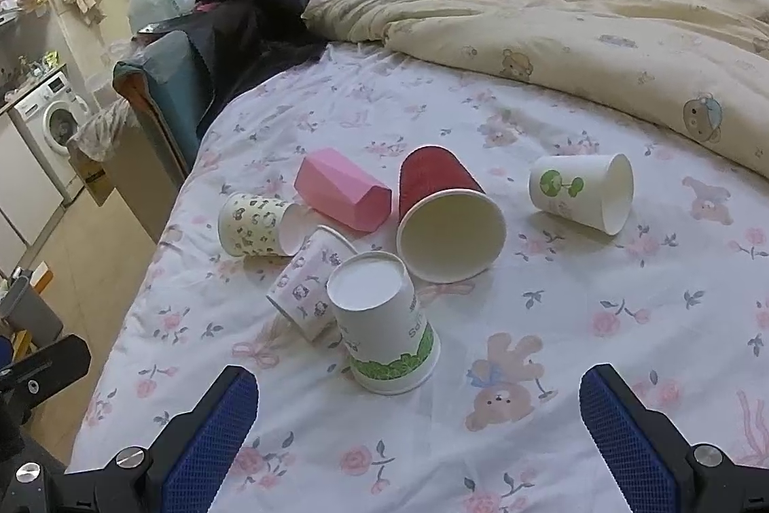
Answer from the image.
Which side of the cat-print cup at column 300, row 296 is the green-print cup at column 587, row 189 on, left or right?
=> right
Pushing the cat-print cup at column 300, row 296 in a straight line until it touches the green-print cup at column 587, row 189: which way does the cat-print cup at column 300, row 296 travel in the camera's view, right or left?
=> right
